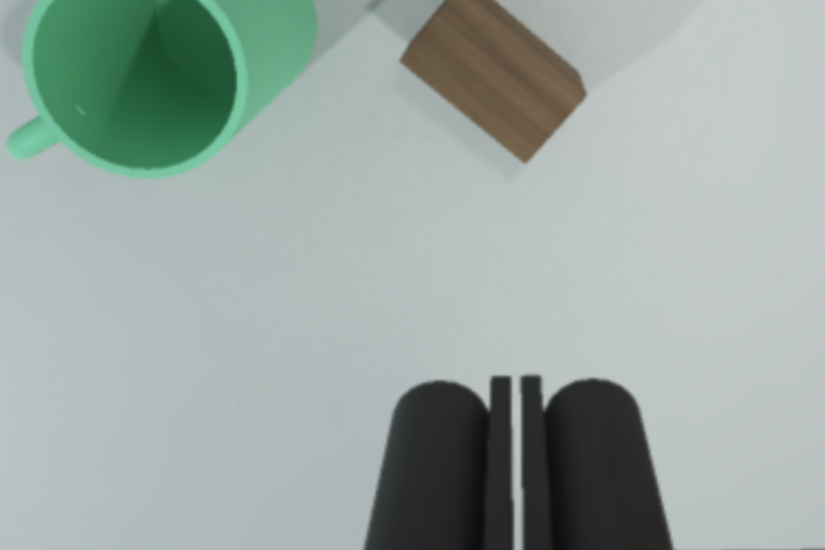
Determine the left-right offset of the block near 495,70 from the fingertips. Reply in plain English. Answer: To be in line with the block near 495,70, the fingertips should slide 0.2 inches left.
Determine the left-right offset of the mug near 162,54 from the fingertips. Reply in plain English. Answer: To be in line with the mug near 162,54, the fingertips should slide 5.4 inches left.
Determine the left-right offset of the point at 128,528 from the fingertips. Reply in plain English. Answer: To be in line with the point at 128,528, the fingertips should slide 7.3 inches left.
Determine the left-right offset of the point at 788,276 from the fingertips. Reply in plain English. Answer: To be in line with the point at 788,276, the fingertips should slide 4.8 inches right.
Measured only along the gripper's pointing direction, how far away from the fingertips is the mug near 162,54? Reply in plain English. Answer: The fingertips would draw even with the mug near 162,54 after a forward move of 10.3 inches.
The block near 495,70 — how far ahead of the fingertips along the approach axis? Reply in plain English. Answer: The remaining forward travel before the fingers are even with the block near 495,70 is 9.0 inches.
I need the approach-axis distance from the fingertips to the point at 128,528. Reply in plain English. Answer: Along the gripper's pointing direction, the point at 128,528 lies ahead of the fingertips by 10.6 inches.
